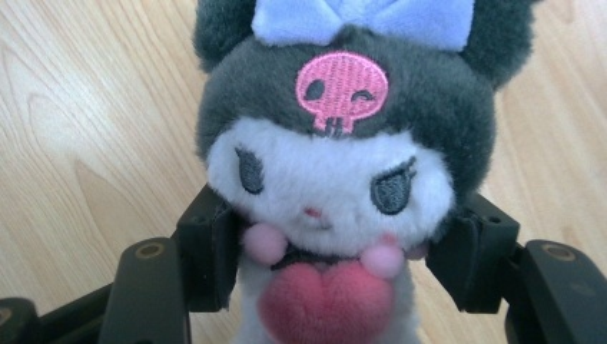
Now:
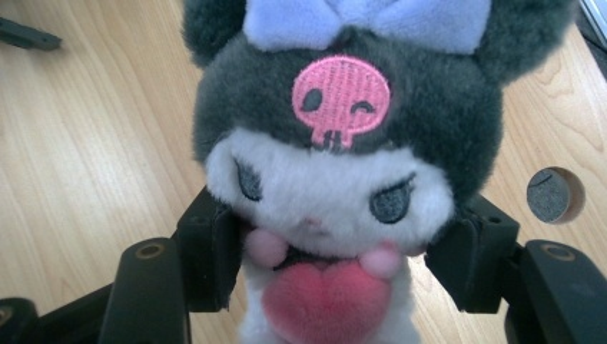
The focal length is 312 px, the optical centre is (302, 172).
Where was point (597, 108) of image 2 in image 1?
out of view
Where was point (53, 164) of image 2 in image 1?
out of view
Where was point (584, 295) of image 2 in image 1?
on the gripper
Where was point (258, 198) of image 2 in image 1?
moved
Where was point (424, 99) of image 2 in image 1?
moved
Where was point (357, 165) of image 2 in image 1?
moved
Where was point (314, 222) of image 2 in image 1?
moved
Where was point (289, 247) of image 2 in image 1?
moved
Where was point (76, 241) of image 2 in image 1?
out of view
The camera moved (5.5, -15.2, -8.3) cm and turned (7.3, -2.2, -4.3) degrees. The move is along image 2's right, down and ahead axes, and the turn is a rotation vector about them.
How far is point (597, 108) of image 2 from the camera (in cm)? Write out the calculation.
Same point in image 1: out of view, so can't triangulate
Depth ≈ 26.8 cm
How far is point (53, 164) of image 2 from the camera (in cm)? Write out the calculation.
Same point in image 1: out of view, so can't triangulate
Depth ≈ 27.2 cm
